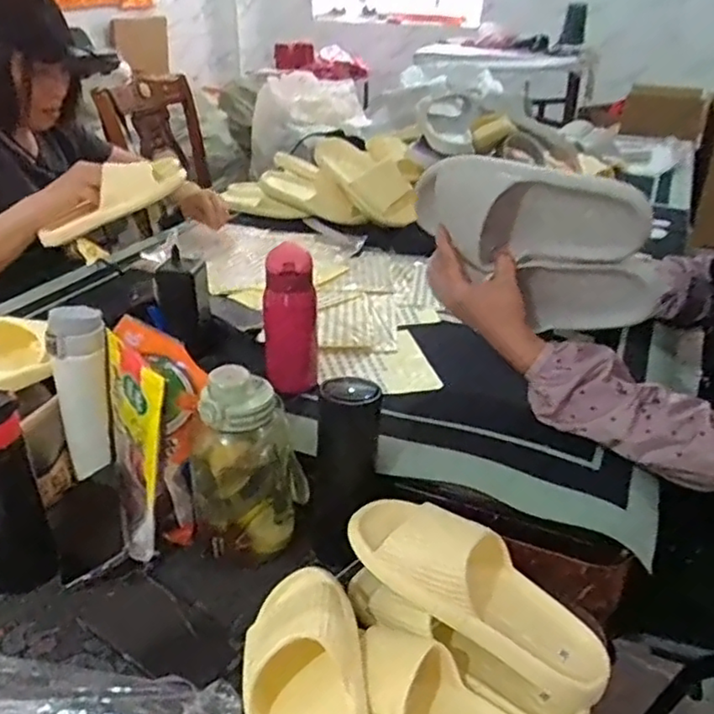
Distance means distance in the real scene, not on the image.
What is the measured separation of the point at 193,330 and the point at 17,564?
35.9 centimetres

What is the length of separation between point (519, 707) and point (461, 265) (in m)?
0.449

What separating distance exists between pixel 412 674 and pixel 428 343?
0.490m

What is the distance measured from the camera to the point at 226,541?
0.735m

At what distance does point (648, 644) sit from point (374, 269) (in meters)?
0.729

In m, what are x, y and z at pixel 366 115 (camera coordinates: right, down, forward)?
(0.031, -0.781, 2.145)

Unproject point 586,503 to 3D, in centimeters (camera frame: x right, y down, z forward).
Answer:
(22.7, 14.5, 65.6)

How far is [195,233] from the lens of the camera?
4.168 ft

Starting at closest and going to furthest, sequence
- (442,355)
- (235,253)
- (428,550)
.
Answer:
(428,550)
(442,355)
(235,253)

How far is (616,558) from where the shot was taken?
0.642 m

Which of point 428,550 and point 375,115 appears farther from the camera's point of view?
point 375,115

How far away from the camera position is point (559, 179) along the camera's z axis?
65.8 centimetres

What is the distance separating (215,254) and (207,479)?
2.215 feet

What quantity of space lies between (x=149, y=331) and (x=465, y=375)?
1.267 ft

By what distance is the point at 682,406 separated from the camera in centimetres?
66.8

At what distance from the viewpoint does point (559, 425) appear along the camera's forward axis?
731 millimetres

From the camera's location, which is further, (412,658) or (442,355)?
(442,355)

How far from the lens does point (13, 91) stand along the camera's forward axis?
3.812 feet

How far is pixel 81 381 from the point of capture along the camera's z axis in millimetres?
773

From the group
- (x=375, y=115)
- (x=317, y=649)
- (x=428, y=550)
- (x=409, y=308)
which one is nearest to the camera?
(x=317, y=649)

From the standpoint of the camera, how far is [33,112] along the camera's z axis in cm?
116.2

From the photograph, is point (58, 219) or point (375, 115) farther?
point (375, 115)

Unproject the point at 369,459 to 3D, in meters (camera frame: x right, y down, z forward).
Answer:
(0.013, 0.111, 0.715)
